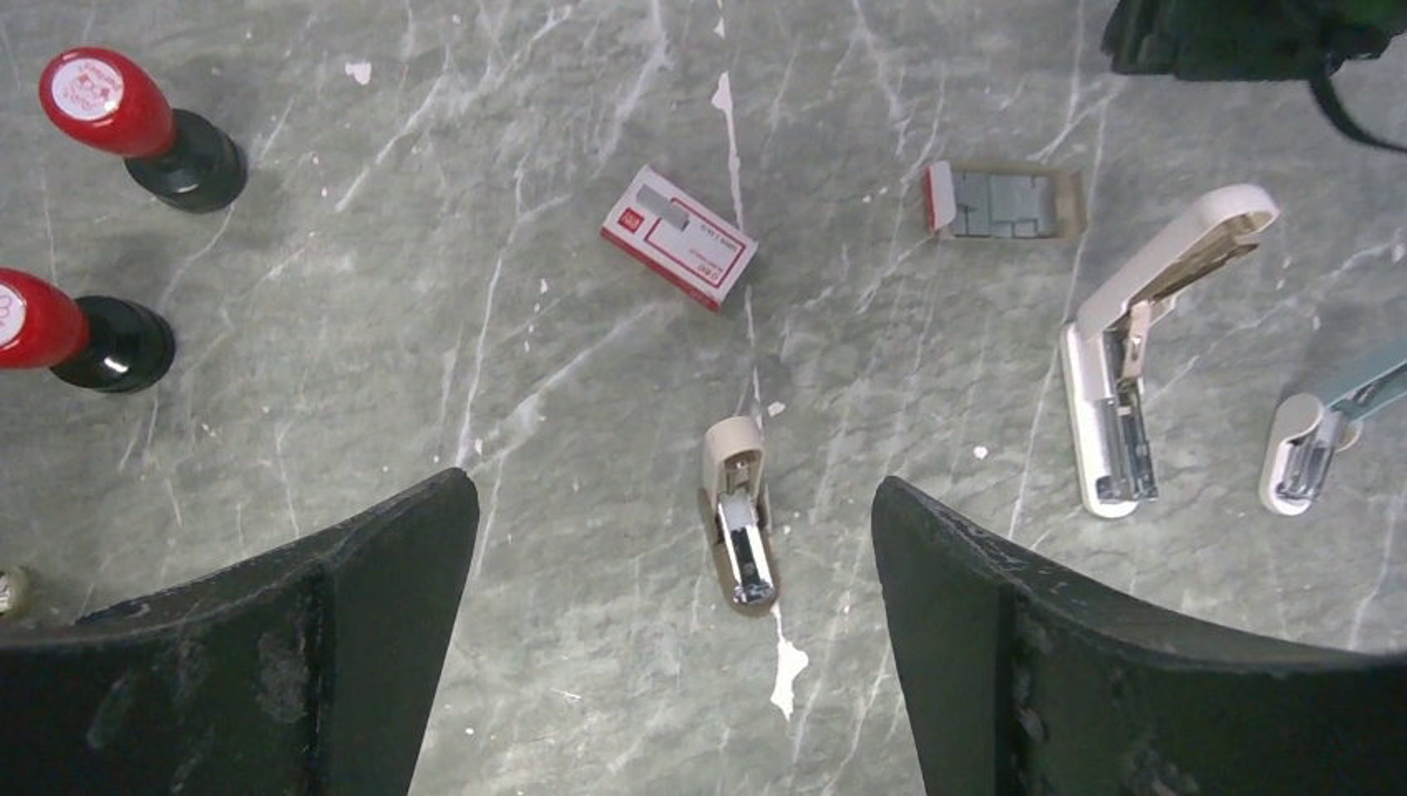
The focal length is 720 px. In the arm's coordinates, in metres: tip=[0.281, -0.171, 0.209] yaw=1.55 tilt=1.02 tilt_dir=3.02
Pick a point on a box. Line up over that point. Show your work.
Box: at (691, 247)
Spot straight below the gripper: (619, 489)
Offset right in the image ~ 0.030 m
Offset up in the image ~ 0.116 m
Image right, in the arm's axes = (cos(yaw), sin(yaw)) = (cos(1.55), sin(1.55)) = (0.021, 1.000)
Image up, in the arm's axes = (-sin(yaw), cos(yaw)) = (-1.000, 0.021)
Move = offset right * image right + offset up * image up = 0.030 * (0.021, 1.000) + 0.116 * (-1.000, 0.021) = (-0.115, 0.032) m
New position = tip + move = (0.281, -0.171) + (-0.115, 0.032) = (0.166, -0.139) m
Length of the move = sqrt((-0.115)**2 + 0.032**2) = 0.119 m
Lined up to begin with (within 0.02 m)? 0.119 >= 0.02, so no
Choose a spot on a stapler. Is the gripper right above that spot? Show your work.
Stapler: at (1208, 236)
Spot straight below the gripper: (619, 489)
Offset right in the image ~ 0.229 m
Offset up in the image ~ 0.104 m
Image right, in the arm's axes = (cos(yaw), sin(yaw)) = (cos(1.55), sin(1.55)) = (0.021, 1.000)
Image up, in the arm's axes = (-sin(yaw), cos(yaw)) = (-1.000, 0.021)
Move = offset right * image right + offset up * image up = 0.229 * (0.021, 1.000) + 0.104 * (-1.000, 0.021) = (-0.099, 0.231) m
New position = tip + move = (0.281, -0.171) + (-0.099, 0.231) = (0.182, 0.060) m
Length of the move = sqrt((-0.099)**2 + 0.231**2) = 0.251 m
Lined up (within 0.02 m)? 0.251 >= 0.02, so no
